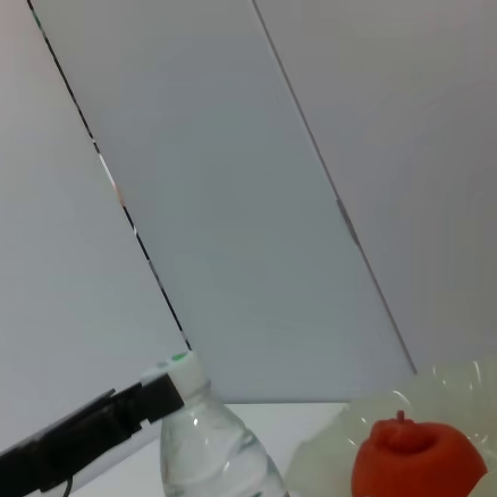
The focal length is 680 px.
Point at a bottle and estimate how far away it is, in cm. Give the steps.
Location: (227, 496)
Edge pixels: (162, 480), (259, 442)
Size in pixels = √((259 − 162)² + (480 − 442)²) = 104 px
True size ≈ 5.4 cm
Depth = focal length × true size / size in pixels = 680 × 5.4 / 104 = 35.3 cm
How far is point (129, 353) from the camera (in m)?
0.965
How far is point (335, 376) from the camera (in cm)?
75.2
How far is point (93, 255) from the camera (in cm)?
95.5
